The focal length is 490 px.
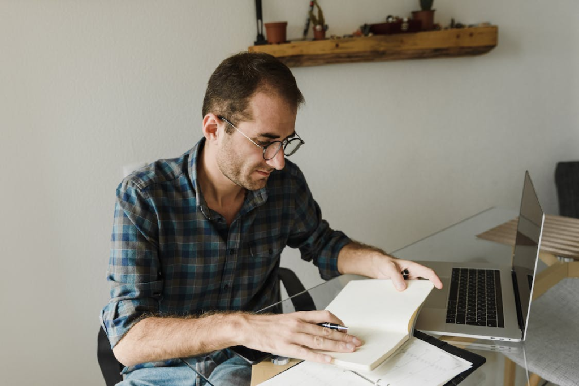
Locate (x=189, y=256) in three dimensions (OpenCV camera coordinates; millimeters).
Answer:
(-272, 172, 1324)

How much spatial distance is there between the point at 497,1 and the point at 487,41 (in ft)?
1.06

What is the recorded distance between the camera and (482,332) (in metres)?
1.14

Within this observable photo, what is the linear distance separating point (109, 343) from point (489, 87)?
2.28 meters

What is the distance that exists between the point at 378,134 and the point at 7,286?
66.2 inches

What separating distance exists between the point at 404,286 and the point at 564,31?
90.3 inches

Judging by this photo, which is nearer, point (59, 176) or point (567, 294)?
point (567, 294)

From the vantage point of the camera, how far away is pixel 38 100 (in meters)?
1.61

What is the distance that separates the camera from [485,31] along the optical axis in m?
2.35

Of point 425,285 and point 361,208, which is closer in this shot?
point 425,285

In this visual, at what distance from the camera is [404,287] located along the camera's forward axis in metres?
1.23

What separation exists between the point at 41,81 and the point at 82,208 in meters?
0.45

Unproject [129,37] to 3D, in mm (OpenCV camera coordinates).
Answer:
(-564, -549, 1722)

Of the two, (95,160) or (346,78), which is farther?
(346,78)

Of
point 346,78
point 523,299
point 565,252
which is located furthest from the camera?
point 346,78

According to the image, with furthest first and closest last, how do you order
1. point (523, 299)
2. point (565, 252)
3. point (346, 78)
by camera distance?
point (346, 78)
point (565, 252)
point (523, 299)

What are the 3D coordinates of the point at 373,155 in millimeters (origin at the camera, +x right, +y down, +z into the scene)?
(412, -186, 2393)

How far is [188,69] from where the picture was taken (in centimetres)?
185

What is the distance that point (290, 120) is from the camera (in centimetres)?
129

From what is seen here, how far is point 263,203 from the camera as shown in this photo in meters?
1.45

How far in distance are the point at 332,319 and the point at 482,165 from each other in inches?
80.0

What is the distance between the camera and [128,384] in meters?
1.21

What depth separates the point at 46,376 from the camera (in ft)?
5.85
